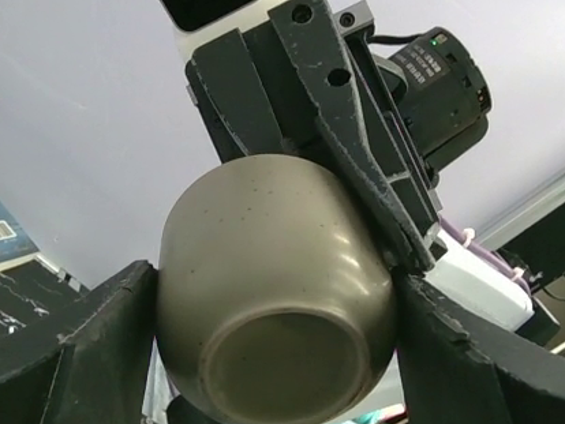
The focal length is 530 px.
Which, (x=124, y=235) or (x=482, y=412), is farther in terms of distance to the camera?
(x=124, y=235)

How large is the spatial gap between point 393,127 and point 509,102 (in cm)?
59.7

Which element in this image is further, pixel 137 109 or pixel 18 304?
pixel 137 109

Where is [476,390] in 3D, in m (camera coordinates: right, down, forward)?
(0.031, 0.028, 0.084)

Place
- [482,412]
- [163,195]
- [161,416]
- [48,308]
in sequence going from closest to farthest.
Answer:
[482,412]
[48,308]
[161,416]
[163,195]

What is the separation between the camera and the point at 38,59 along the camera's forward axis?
23.97 inches

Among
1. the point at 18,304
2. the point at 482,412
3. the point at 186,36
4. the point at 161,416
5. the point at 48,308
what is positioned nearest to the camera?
the point at 482,412

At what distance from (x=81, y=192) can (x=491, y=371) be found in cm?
67.8

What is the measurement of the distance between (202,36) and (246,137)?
7.3 centimetres

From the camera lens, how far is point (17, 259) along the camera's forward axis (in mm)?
576

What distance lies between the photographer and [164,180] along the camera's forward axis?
70.3 centimetres

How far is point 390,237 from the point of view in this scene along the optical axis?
0.134 metres

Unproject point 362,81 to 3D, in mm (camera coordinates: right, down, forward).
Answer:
(28, -46, 185)

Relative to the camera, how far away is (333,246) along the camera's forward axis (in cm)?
12.1

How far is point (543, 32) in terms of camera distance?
0.687m

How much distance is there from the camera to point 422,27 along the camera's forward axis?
0.658 metres

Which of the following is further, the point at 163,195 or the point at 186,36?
the point at 163,195

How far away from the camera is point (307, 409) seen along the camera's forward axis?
0.123 m

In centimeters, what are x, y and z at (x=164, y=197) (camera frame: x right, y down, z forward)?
(-15.8, -2.0, 71.3)

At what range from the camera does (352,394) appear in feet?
0.403

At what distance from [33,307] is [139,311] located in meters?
0.518

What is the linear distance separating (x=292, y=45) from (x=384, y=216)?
79 mm

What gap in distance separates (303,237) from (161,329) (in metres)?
0.040
